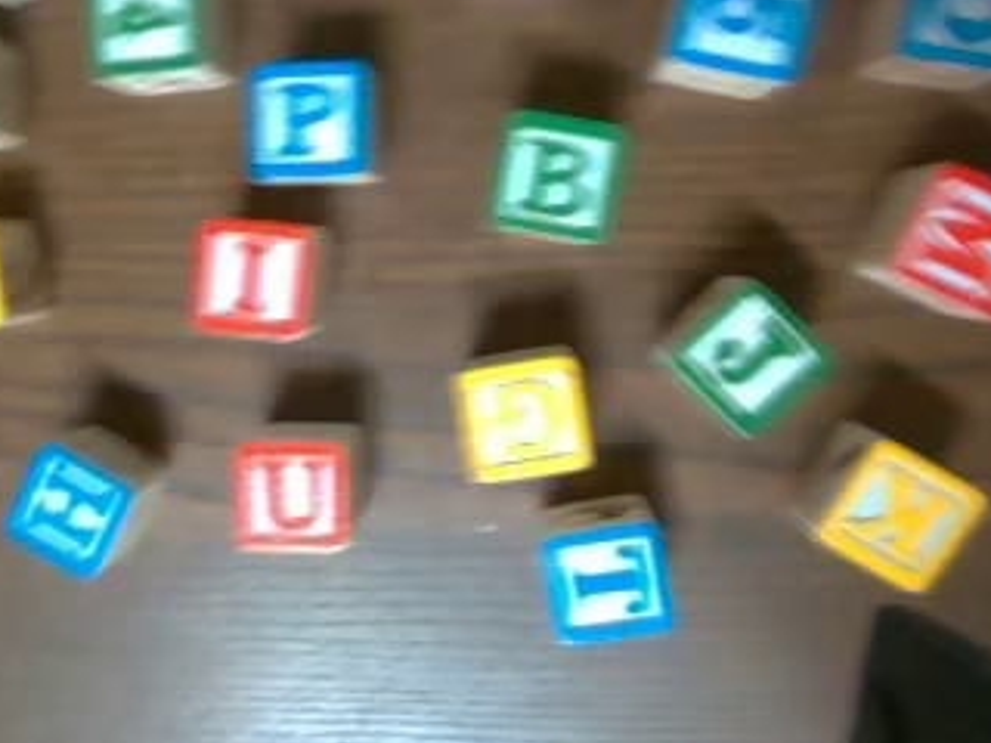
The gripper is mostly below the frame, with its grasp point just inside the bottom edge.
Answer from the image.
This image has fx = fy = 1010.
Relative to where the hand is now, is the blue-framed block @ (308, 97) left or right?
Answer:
left
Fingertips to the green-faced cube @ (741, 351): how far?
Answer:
189 mm
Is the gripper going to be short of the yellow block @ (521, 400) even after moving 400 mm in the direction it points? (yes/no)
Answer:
no
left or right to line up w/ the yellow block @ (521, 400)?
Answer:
right
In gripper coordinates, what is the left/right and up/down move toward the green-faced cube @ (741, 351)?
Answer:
right 94 mm, then down 34 mm
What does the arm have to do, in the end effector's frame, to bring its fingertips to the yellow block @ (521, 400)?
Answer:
right 40 mm, then down 50 mm, then forward 163 mm
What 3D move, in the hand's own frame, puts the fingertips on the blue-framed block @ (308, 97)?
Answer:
left 16 mm, then up 22 mm, then forward 196 mm
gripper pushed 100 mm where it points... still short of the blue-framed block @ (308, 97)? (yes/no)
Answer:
yes
